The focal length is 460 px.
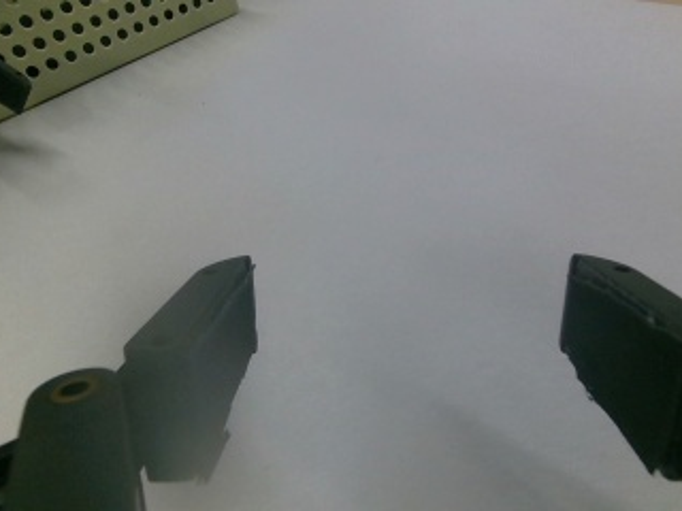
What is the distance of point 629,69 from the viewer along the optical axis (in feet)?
0.863

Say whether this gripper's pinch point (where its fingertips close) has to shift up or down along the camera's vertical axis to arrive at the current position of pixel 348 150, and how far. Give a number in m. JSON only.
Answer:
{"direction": "up", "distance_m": 0.064}

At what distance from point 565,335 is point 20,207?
11.48 inches

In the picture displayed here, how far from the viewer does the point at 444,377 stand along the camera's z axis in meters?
0.152

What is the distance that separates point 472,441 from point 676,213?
13.1 centimetres

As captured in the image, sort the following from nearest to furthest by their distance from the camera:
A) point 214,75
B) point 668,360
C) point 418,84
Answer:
point 668,360, point 418,84, point 214,75

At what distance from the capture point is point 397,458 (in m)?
0.137

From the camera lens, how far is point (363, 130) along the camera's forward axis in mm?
266

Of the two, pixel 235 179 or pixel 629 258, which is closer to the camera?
pixel 629 258

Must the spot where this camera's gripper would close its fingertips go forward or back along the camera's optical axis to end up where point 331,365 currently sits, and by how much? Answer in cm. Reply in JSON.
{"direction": "forward", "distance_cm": 5.1}

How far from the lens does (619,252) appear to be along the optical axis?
0.174 metres

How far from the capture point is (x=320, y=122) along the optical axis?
280 mm

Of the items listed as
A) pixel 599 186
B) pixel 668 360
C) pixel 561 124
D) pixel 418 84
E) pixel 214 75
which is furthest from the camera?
pixel 214 75

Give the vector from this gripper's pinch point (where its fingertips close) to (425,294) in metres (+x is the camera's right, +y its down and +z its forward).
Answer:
(0.017, 0.009, 0.066)

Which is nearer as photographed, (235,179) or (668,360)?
(668,360)

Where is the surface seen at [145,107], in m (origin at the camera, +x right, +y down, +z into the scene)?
(-0.138, -0.105, 0.336)

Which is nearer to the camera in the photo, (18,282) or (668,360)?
(668,360)

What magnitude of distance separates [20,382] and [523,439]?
0.601ft

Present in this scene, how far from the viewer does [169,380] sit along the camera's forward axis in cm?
6.8

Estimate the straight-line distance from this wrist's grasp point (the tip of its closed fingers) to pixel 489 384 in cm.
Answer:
6.0

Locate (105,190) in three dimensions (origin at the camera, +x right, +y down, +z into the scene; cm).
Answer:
(-13.2, -3.7, 26.8)

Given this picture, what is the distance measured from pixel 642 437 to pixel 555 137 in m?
0.192

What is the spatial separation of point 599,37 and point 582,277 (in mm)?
285

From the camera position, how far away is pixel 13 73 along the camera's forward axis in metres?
0.296

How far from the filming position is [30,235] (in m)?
0.250

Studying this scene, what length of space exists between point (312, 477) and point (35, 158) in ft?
0.936

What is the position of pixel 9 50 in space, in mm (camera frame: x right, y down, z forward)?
(-234, -146, 340)
